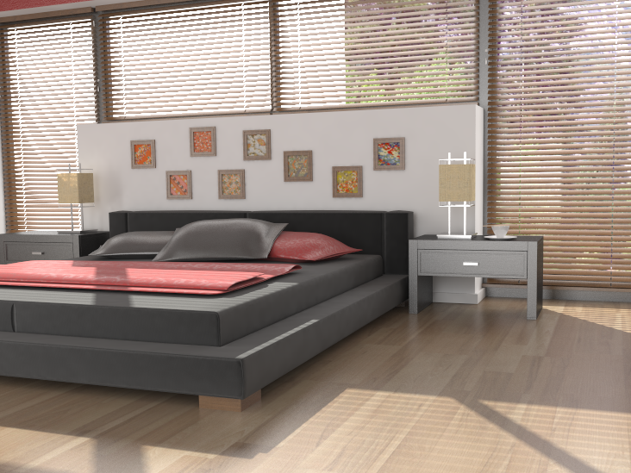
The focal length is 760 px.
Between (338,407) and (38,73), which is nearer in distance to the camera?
(338,407)

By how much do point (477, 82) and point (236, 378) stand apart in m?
3.02

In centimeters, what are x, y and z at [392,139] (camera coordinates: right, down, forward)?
(48, -60, 476)

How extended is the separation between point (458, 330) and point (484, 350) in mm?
455

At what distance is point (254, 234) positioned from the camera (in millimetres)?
4353

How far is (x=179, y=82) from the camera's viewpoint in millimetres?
5663

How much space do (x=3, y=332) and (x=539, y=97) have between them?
11.1 ft

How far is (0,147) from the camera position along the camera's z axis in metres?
6.25

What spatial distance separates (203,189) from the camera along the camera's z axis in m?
5.28

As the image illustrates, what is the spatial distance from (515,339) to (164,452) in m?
2.00

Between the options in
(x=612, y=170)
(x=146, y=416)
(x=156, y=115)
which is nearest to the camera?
(x=146, y=416)

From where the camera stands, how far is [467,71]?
4.85m

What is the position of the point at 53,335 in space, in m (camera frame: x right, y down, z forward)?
(-1.01, 0.38, 2.94)

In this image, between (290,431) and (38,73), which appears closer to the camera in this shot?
(290,431)

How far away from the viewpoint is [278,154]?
5056mm

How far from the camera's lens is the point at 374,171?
4.83m

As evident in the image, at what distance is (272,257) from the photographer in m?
4.31

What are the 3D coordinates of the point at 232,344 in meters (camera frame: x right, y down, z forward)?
(-0.30, 0.39, 2.73)

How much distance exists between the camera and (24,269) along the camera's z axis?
370 cm

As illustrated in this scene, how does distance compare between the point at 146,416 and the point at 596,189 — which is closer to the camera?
the point at 146,416

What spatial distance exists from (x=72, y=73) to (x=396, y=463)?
4.79 m

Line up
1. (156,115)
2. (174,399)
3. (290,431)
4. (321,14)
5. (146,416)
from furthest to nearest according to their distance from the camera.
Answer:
(156,115), (321,14), (174,399), (146,416), (290,431)

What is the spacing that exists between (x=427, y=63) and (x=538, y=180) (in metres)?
1.03
